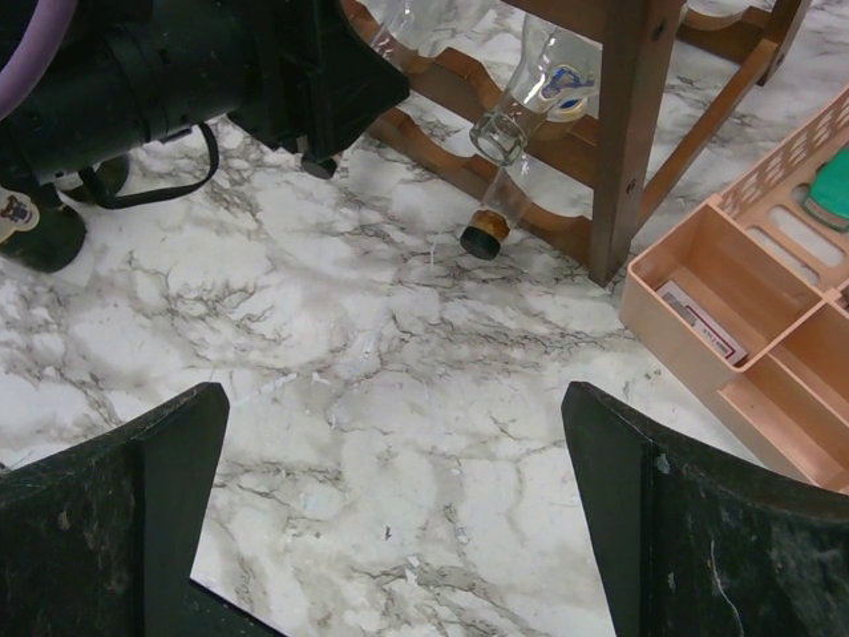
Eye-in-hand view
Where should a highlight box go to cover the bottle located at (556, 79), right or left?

Right

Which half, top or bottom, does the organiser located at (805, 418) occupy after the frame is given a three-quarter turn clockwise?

Top

